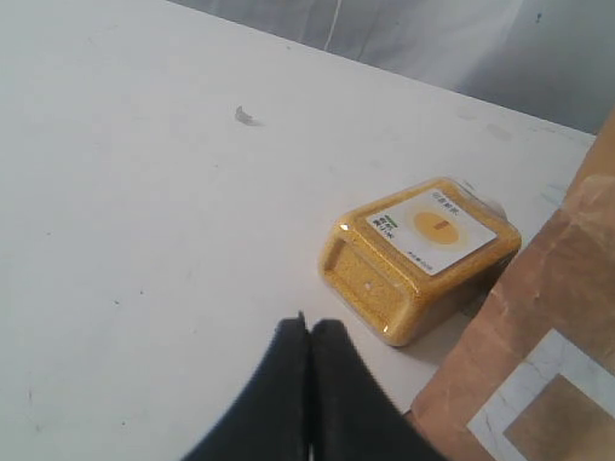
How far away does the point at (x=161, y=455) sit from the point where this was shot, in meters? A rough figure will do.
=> 0.28 m from the camera.
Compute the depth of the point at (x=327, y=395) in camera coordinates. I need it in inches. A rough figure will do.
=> Looks like 4 in.
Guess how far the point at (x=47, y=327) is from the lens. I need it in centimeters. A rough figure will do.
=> That's 32 cm.
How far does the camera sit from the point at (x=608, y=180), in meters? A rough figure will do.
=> 0.25 m, roughly.
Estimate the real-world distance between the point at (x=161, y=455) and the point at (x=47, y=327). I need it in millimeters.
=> The distance is about 93 mm.
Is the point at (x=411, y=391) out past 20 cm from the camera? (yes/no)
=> Yes.
